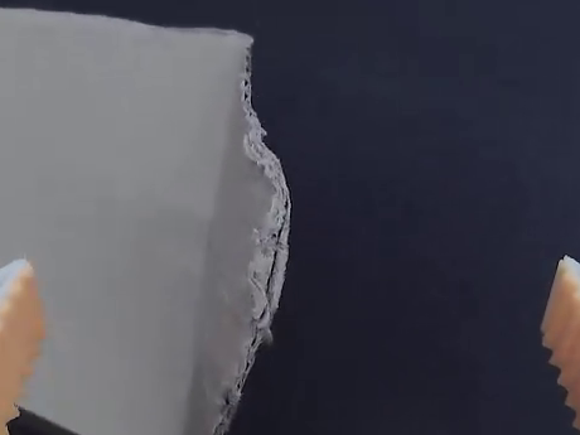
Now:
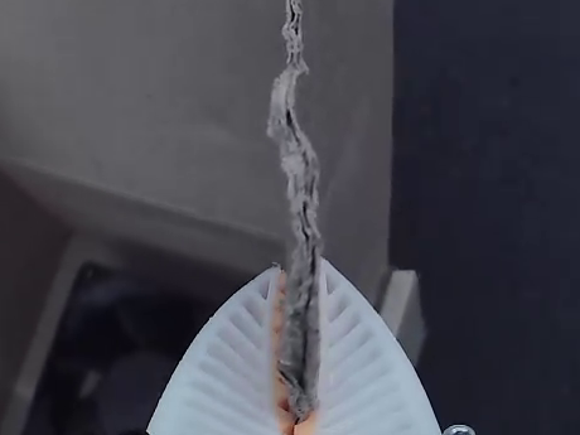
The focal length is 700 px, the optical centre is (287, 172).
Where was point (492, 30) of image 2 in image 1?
[347, 170]
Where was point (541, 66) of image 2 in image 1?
[396, 209]
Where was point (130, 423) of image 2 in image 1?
out of view
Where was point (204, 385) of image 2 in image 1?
moved
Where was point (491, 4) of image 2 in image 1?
[349, 138]
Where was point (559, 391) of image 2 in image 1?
out of view
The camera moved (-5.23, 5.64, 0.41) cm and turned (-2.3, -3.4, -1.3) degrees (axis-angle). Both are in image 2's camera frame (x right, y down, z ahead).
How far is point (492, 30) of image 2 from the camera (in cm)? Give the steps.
In image 1: (347, 170)
Lens distortion: too large to triangulate
Estimated depth ≈ 32.4 cm
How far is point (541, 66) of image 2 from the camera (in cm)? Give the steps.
In image 1: (396, 209)
Lens distortion: too large to triangulate
Estimated depth ≈ 30.8 cm
